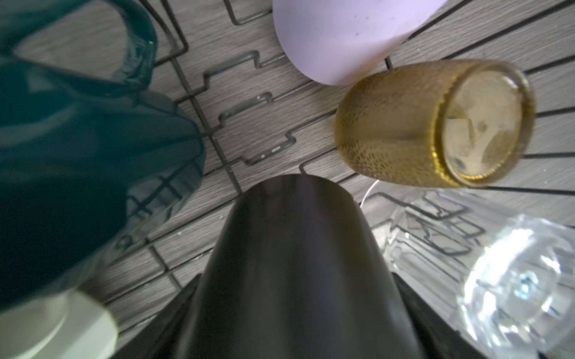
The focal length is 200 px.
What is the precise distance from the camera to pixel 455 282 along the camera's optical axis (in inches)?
3.82

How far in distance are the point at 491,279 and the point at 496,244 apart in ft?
0.048

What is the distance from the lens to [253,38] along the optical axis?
15.1 cm

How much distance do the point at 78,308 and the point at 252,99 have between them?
0.595ft

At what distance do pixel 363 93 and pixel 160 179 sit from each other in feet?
0.394

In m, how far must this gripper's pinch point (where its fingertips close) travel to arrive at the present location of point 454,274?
0.080

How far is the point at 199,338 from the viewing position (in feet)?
0.161

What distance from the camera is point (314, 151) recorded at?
17.3 cm

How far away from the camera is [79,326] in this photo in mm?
130

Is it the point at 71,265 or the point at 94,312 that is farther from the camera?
the point at 94,312

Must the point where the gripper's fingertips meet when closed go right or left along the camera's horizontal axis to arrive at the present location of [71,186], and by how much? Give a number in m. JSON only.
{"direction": "left", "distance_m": 0.056}

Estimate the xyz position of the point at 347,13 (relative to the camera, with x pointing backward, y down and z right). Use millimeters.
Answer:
(-86, -64, 23)

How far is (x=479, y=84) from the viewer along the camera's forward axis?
0.079 meters

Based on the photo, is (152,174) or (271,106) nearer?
(152,174)

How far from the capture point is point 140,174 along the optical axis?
0.245 feet

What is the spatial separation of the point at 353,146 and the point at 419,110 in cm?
5.0

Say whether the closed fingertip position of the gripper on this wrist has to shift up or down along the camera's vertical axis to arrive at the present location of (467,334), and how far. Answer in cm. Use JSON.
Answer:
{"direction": "down", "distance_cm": 2.0}

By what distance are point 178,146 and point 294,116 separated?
0.091 metres

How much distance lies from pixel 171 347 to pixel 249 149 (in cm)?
12.3

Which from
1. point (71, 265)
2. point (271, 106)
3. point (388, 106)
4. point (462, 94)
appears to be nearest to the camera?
point (71, 265)

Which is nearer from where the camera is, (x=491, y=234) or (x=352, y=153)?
(x=491, y=234)

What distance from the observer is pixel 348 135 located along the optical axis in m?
0.138

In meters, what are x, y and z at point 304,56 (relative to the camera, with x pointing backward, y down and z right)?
(-0.130, -0.071, 0.007)

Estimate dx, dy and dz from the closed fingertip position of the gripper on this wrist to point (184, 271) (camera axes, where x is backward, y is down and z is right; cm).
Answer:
(-7.6, 2.9, -9.3)

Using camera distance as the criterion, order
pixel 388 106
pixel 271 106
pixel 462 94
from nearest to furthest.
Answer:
pixel 462 94 < pixel 388 106 < pixel 271 106

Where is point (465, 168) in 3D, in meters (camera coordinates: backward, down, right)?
(-0.086, -0.002, 0.074)

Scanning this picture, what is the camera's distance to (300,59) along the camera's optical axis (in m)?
0.134
